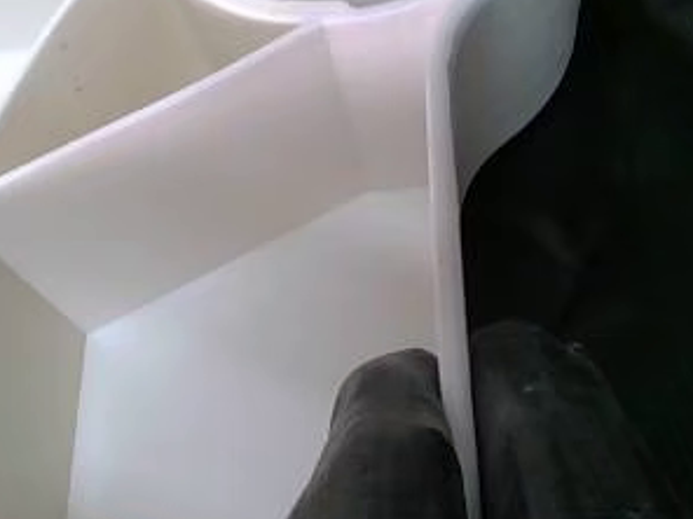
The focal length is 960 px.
What depth would a depth sensor at the camera report for the surface at (x=244, y=410)?
The depth is 12.6 cm.
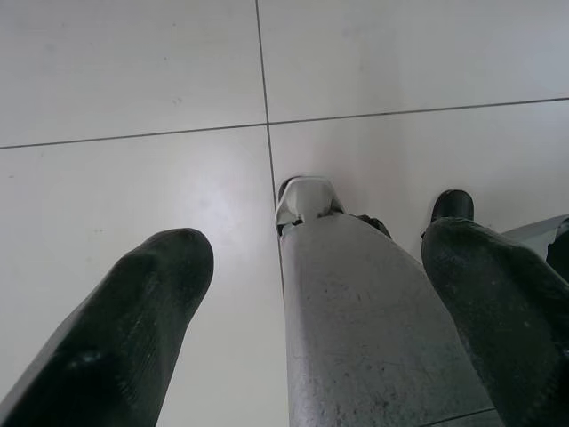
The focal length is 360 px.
What depth would a depth sensor at the camera report for the surface at (x=151, y=17)?
The depth is 54.8 cm.
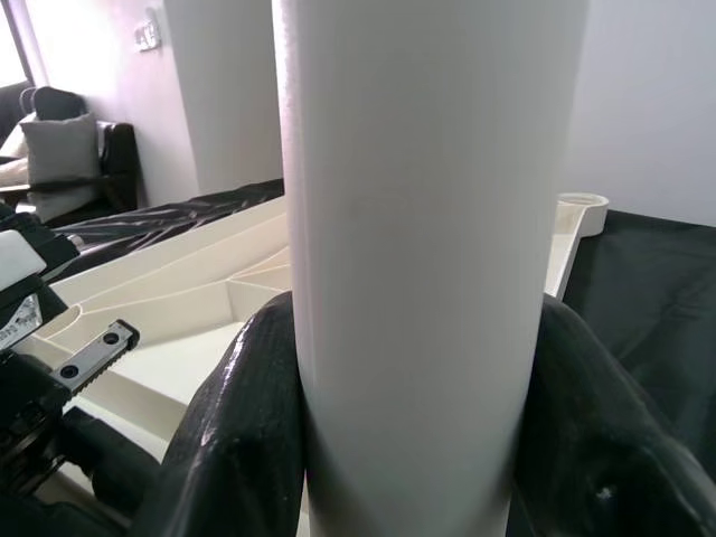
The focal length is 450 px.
What depth would a depth sensor at the camera report for the surface at (x=41, y=363)?
The depth is 15.9 cm.
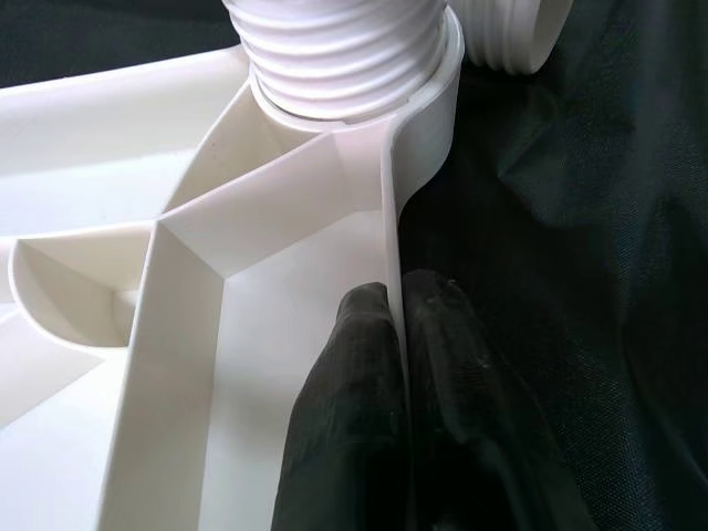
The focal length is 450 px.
What depth would a depth sensor at the camera report for the surface at (x=426, y=201)?
The depth is 13.4 cm.
